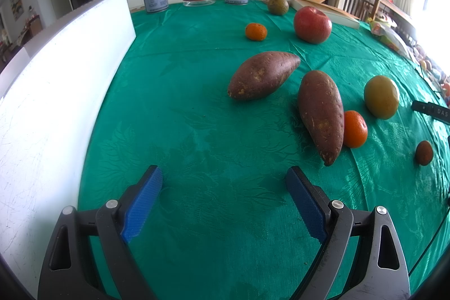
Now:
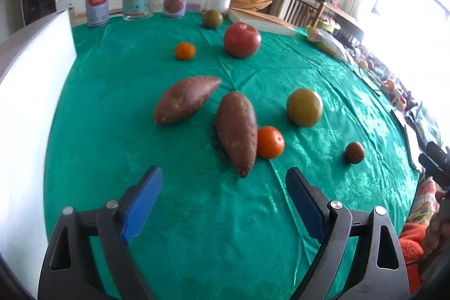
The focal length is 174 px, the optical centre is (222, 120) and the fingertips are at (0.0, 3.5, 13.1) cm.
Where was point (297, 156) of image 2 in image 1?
[375, 149]
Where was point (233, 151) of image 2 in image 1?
[320, 133]
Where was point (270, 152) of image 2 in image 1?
[355, 139]
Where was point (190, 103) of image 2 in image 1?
[271, 77]
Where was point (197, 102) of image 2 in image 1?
[278, 78]
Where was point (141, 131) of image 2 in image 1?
[212, 107]
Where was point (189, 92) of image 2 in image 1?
[270, 64]
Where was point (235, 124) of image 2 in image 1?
[323, 103]
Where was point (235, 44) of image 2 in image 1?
[308, 28]
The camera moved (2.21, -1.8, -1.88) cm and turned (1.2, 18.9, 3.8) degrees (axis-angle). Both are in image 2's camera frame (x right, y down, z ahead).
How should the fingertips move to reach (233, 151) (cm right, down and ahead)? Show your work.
Same point in image 1: (320, 133)
Lens distortion: too large to triangulate
Depth by eye ≈ 14.3 cm
Right of the camera = (x − centre x) × depth ÷ focal length = (233 − 222) × 14.3 ÷ 174 = 0.9 cm
Down from the camera = (y − centre y) × depth ÷ focal length = (151 − 120) × 14.3 ÷ 174 = 2.5 cm
From the fingertips = (right, down, depth) − fingertips = (0.9, 2.5, 14.3) − (0.0, 3.5, 13.1) = (0.9, -1.0, 1.2) cm
Between the fingers? maybe
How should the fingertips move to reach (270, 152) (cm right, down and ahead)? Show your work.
Same point in image 1: (355, 139)
Lens distortion: large, but it has little effect on this depth
Corrected for the turn = (355, 139) rotated by (-1.2, -18.9, -3.8) degrees = (281, 134)
Shift in y = 134 − 152 = -18 px
Pixels from centre = 134 − 120 = 14 px
Depth = (focal length × move down − pixels from centre × move ahead) ÷ shift = (174 × (-1.8) − 14 × (-1.88)) ÷ (-18) = (-313.2 − (-26.32)) ÷ (-18) = -286.88 ÷ (-18) = 15.9 cm
Right of the camera = (x − centre x) × depth ÷ focal length = (270 − 222) × 15.9 ÷ 174 = 4.4 cm
Down from the camera = (y − centre y) × depth ÷ focal length = (152 − 120) × 15.9 ÷ 174 = 2.9 cm
From the fingertips = (right, down, depth) − fingertips = (4.4, 2.9, 15.9) − (0.0, 3.5, 13.1) = (4.4, -0.6, 2.8) cm
Between the fingers? no
